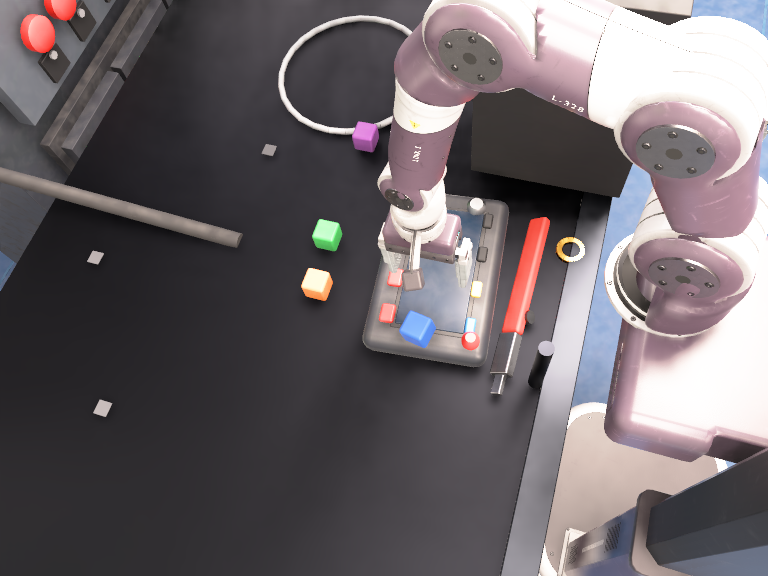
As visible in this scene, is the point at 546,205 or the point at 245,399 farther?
the point at 546,205

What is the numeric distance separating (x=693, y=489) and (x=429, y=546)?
0.38m

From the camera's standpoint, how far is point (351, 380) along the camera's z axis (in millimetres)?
1050

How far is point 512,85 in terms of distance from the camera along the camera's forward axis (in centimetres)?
49.5

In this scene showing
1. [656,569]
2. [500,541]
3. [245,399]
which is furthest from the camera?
[245,399]

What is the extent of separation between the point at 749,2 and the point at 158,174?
227.5cm

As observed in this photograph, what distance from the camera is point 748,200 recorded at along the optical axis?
1.702 ft

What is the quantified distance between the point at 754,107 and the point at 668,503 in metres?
0.53

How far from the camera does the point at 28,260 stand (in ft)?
3.99

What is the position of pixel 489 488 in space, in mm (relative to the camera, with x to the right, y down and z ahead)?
(154, 294, 957)

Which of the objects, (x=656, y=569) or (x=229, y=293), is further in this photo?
(x=229, y=293)

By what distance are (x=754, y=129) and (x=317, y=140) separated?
927mm

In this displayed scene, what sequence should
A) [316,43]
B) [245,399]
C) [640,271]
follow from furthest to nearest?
[316,43], [245,399], [640,271]

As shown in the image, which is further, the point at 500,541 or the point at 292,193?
the point at 292,193

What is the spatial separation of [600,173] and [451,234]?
38.4 cm

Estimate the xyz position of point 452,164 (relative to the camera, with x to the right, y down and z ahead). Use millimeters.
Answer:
(127, -229, 1210)

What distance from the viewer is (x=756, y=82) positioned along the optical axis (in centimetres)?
44.1

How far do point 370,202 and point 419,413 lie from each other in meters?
0.40

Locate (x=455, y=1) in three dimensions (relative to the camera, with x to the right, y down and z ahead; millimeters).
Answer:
(50, -202, 460)

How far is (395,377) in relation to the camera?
1.04m

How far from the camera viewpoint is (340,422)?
1023 millimetres

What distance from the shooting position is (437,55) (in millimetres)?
502

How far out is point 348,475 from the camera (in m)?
0.99
